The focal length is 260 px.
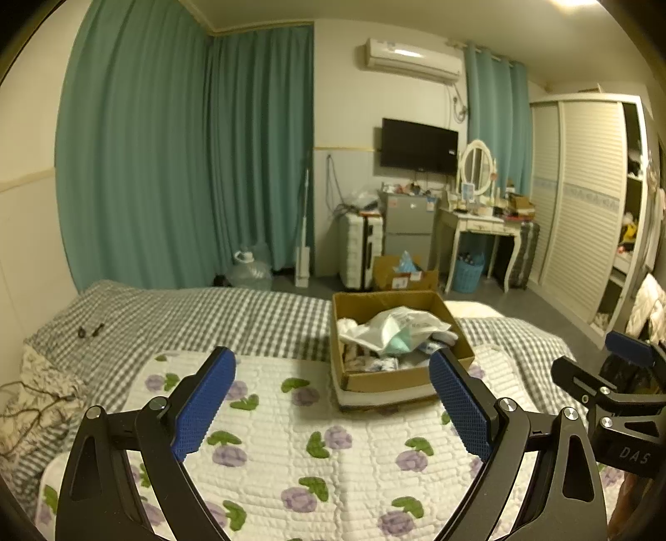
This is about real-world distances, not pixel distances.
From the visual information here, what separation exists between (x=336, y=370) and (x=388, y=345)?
0.289 feet

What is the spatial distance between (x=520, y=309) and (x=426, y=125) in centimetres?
180.1

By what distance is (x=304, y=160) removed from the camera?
6.700 ft

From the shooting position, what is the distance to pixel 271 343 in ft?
1.626

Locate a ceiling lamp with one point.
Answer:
(576, 2)

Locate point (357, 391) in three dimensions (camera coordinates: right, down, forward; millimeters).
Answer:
(38, 160, 342)

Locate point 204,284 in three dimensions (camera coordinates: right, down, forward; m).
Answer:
(-1.035, 0.035, 1.930)

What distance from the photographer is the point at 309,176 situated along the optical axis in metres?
2.069

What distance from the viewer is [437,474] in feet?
0.896

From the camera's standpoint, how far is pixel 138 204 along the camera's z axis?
1.028 metres

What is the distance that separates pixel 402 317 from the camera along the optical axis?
0.387 meters

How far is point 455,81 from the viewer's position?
163.2cm

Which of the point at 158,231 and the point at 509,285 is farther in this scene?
the point at 509,285

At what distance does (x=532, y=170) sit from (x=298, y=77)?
250.9 centimetres

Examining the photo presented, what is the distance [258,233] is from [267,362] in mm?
1944

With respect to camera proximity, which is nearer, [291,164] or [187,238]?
[187,238]

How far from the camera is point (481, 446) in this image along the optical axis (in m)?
0.061

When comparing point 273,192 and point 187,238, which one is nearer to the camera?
point 187,238
